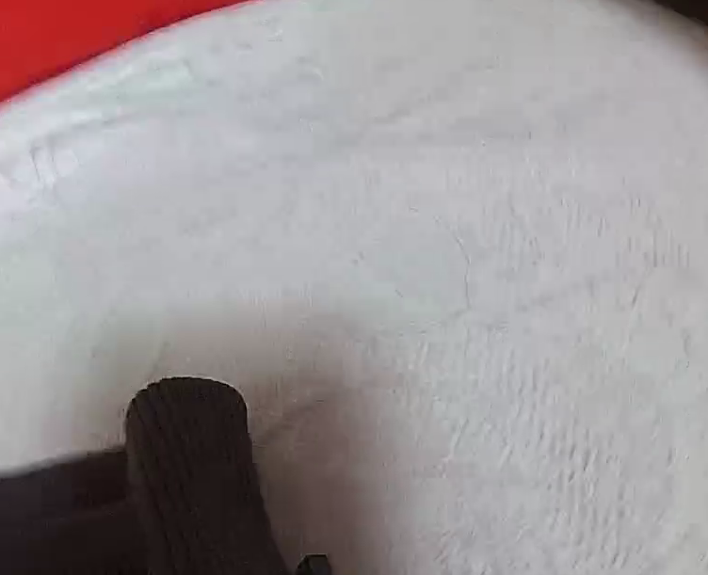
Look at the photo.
**Is the camera more than 10 centimeters away from the point at x=382, y=103? Yes or no?**
Yes

**What's the camera's distance to the point at x=472, y=87 (centimeters)? Tell me briefly.**
That's 21.6 centimeters.

**checking depth order, the point at x=318, y=414 or the point at x=142, y=269 nearer the camera? Tell me briefly.**
Should be the point at x=318, y=414.

**I'd like the distance from the camera to the point at x=424, y=332. (Unit: centimeters) Tell me briefly.**
It's roughly 14.3 centimeters from the lens.

**Which of the point at x=245, y=492 and the point at x=99, y=16 is at the front, depth-wise? Tell me briefly.**
Pretty sure it's the point at x=245, y=492.

